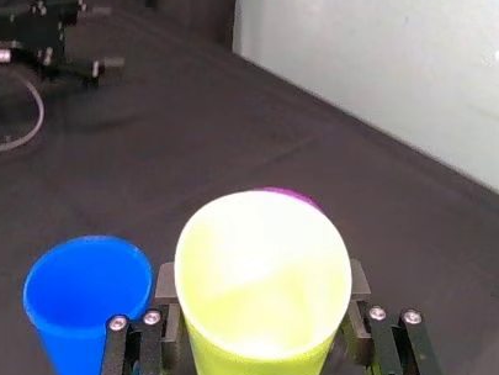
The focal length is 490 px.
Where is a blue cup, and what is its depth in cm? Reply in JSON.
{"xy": [83, 301], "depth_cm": 28.7}
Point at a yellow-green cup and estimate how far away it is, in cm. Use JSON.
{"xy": [261, 276], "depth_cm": 18.9}
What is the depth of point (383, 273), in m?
0.380
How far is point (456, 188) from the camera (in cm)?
48.1
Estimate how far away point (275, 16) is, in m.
1.024
